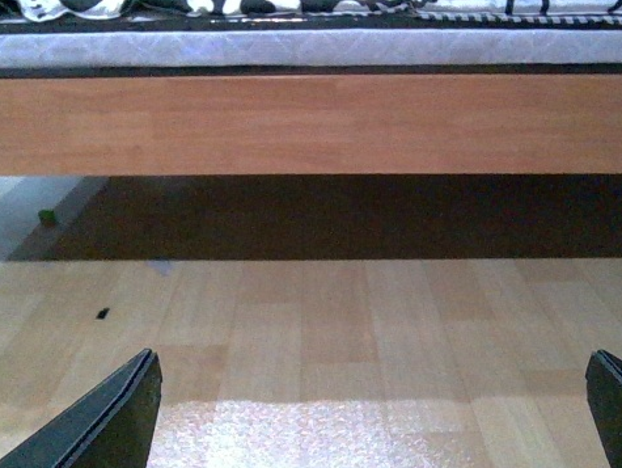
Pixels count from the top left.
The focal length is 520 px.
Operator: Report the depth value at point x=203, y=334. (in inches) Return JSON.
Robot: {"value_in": 38.0}
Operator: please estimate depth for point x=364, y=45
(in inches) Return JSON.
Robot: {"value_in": 32.9}
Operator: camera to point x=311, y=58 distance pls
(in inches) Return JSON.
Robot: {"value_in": 33.5}
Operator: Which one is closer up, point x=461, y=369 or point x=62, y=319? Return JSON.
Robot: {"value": "point x=461, y=369"}
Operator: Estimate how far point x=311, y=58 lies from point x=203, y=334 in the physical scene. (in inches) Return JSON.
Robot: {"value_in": 20.6}
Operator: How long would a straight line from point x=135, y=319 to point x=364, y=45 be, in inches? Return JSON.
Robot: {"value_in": 25.5}
